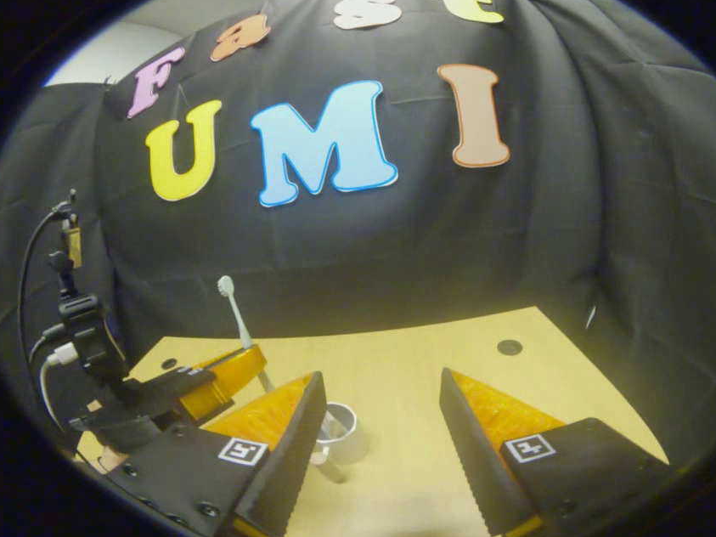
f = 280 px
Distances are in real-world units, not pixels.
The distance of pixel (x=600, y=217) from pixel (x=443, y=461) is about 746 mm.
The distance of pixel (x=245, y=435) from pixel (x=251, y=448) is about 17 mm.
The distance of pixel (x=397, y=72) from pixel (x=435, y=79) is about 91 mm.
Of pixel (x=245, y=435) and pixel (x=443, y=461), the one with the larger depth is pixel (x=443, y=461).
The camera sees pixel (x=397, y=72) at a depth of 486 mm.
